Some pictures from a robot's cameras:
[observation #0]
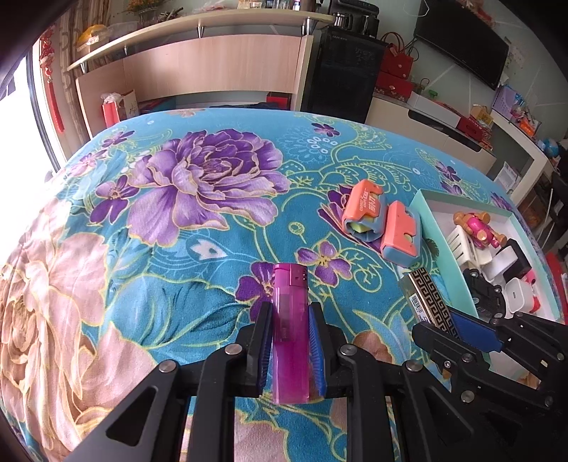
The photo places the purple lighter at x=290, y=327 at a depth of eleven centimetres.
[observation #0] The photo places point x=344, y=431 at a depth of ten centimetres.
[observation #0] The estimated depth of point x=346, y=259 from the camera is eighteen centimetres.
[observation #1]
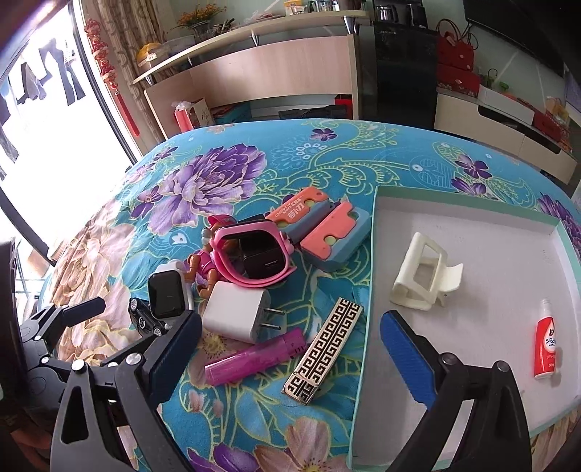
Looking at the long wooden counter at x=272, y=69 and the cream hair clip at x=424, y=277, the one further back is the long wooden counter.
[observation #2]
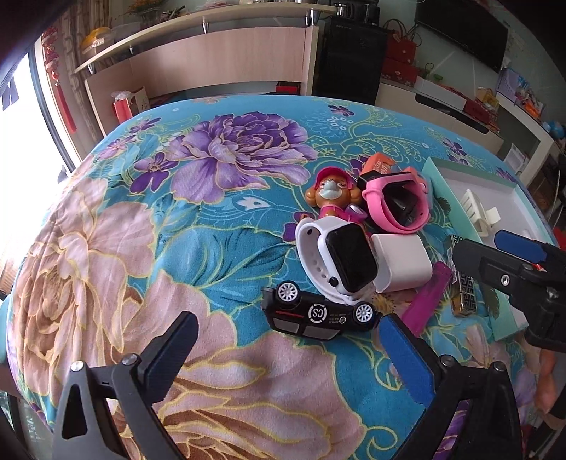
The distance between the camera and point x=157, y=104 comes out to one hundred centimetres.
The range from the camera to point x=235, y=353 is twelve centimetres.
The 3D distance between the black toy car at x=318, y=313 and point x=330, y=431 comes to eight centimetres.
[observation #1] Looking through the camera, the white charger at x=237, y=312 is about fifteen centimetres away.
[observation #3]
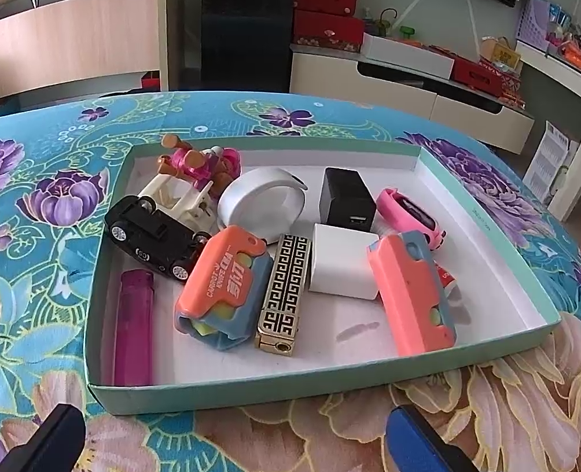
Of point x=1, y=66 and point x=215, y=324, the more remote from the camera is point x=1, y=66.
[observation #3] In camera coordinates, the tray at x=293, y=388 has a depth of fifteen centimetres.
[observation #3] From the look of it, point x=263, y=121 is forty-one centimetres from the camera.
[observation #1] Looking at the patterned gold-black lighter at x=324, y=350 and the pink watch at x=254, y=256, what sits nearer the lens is the patterned gold-black lighter.
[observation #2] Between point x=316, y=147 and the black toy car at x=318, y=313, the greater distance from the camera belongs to point x=316, y=147.
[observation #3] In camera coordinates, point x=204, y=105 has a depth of forty-three centimetres.
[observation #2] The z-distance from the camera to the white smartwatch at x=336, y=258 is eleven centimetres.
